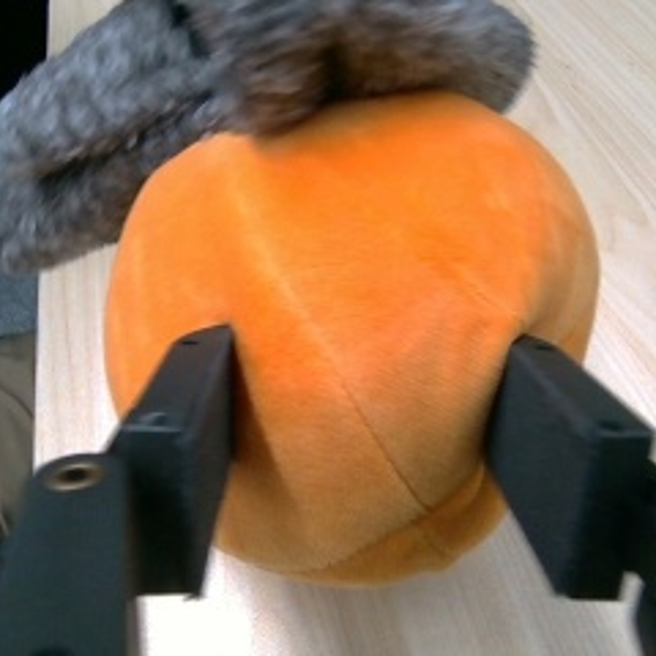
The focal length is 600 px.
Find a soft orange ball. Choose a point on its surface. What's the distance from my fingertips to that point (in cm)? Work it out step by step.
Where the fingertips would meet: pixel (347, 363), depth ≈ 11.2 cm
Soft orange ball: pixel (351, 315), depth ≈ 10.1 cm
Forward = object depth − fingertip depth = 10.1 − 11.2 = -1.1 cm
Right of the fingertips ≈ 0.0 cm
Down from the fingertips ≈ -0.9 cm
Total distance = √(forward² + right² + down²) = √((-1.1)² + 0.0² + (-0.9)²) = 1.4 cm
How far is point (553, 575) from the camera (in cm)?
7.6
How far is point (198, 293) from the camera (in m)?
0.096
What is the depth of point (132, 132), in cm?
13.2
